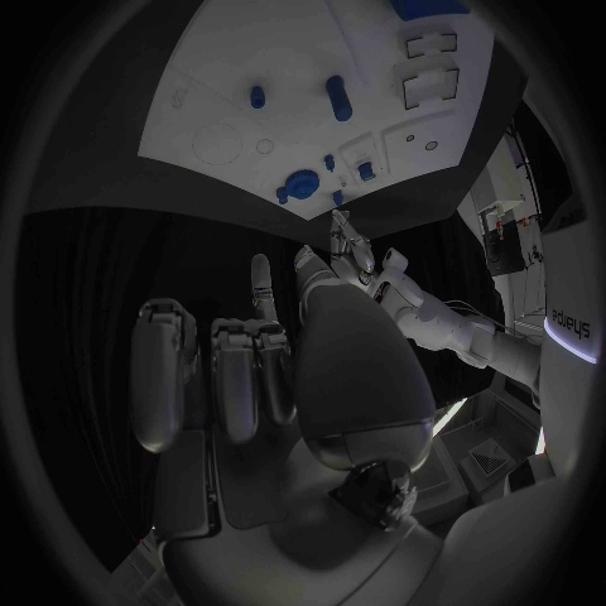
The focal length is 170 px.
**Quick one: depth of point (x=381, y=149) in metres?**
around 0.205m

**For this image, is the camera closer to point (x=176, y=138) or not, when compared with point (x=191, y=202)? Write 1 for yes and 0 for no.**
1

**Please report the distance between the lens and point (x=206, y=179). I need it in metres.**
around 0.212m

